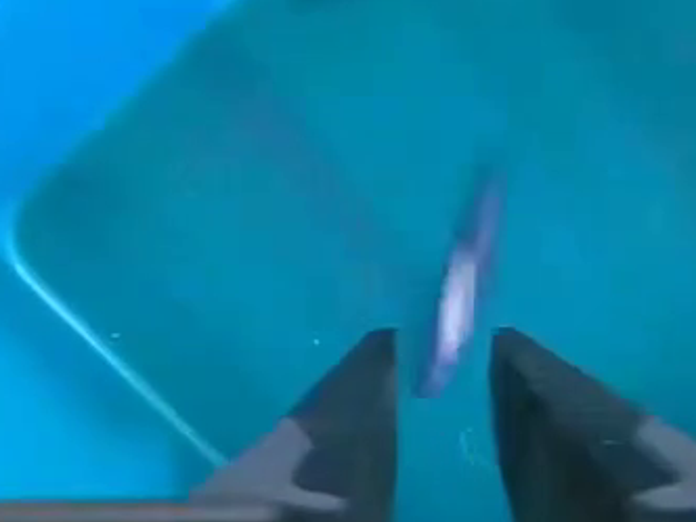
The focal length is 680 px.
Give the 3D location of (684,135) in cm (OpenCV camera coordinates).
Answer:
(6.8, -2.6, 13.4)

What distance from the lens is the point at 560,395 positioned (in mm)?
80

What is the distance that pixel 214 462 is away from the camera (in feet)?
0.652

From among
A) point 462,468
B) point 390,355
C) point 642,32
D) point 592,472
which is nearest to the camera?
point 592,472

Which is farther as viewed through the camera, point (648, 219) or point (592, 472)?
point (648, 219)

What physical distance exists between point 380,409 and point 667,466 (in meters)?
0.031

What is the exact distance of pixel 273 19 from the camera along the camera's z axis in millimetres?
140

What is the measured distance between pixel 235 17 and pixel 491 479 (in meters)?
0.132

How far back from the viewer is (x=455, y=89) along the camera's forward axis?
0.139m

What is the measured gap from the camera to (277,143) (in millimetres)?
153

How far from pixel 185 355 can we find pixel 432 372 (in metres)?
0.066

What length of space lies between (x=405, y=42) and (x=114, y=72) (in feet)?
0.194

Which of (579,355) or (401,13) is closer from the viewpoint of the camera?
(401,13)

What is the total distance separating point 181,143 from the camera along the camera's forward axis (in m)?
0.157

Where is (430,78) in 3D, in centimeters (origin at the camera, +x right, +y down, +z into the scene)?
(1.7, -3.8, 13.9)

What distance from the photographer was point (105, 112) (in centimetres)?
15.5

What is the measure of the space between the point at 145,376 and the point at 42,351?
0.027 m

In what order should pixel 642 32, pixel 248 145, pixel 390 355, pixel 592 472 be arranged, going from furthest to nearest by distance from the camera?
pixel 248 145 > pixel 642 32 > pixel 390 355 > pixel 592 472

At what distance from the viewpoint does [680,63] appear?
12.8cm

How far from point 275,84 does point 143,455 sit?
4.21 inches

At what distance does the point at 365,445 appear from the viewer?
69 mm

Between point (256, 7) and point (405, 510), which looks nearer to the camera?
point (256, 7)

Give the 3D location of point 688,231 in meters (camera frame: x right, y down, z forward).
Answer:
(0.073, -0.006, 0.142)
